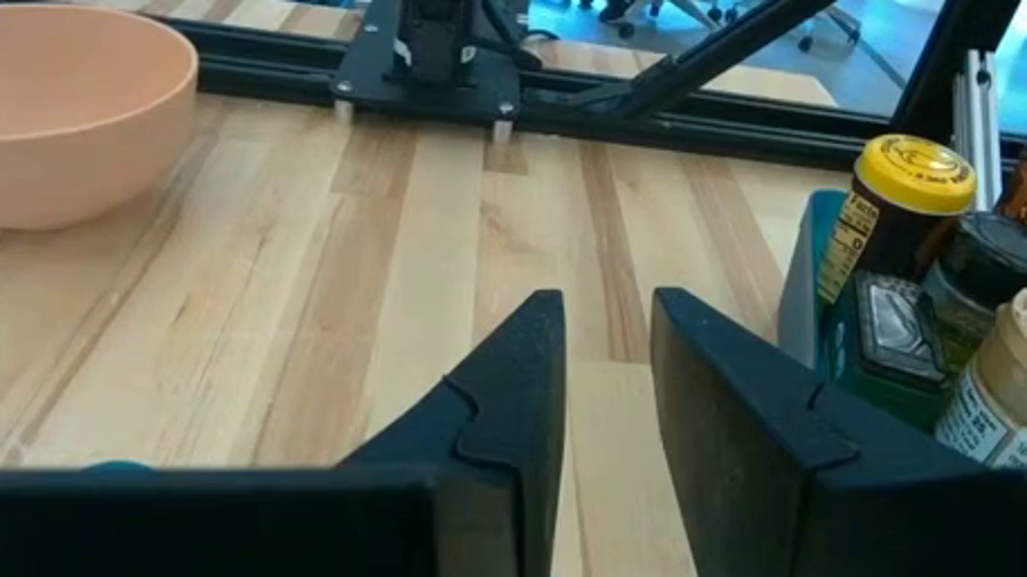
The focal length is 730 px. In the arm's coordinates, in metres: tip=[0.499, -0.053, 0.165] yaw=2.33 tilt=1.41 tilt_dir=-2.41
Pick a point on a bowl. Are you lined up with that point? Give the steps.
Bowl: pixel (10, 111)
Going straight down, the gripper lands: below the image
Offset right in the image: about -0.284 m
Offset up in the image: about 0.271 m
Image right, in the arm's axes = (cos(yaw), sin(yaw)) = (cos(2.33), sin(2.33)) = (-0.688, 0.725)
Image up, in the arm's axes = (-sin(yaw), cos(yaw)) = (-0.725, -0.688)
Move = offset right * image right + offset up * image up = -0.284 * (-0.688, 0.725) + 0.271 * (-0.725, -0.688) = (-0.001, -0.392) m
Goal = tip + move = (0.499, -0.053) + (-0.001, -0.392) = (0.498, -0.445) m
Distance to move = sqrt((-0.001)^2 + (-0.392)^2) = 0.392 m
Lined up (within 0.02 m)? 0.392 >= 0.02, so no
